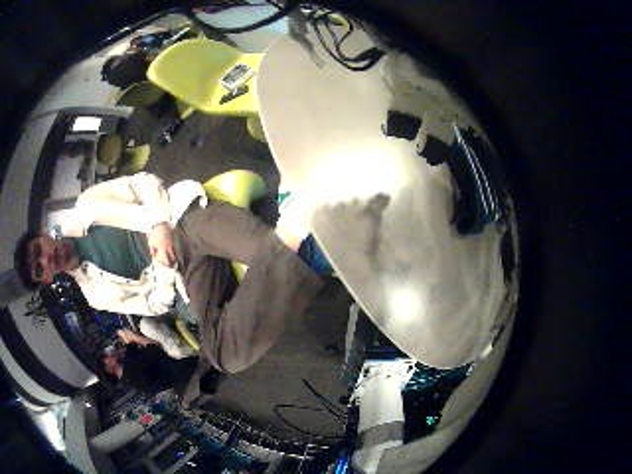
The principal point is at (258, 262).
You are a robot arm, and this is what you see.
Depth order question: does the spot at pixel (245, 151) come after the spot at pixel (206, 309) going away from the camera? yes
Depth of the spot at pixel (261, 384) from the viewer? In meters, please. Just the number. 1.409
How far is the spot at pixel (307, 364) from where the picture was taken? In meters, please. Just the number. 1.109
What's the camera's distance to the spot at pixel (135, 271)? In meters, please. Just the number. 0.450
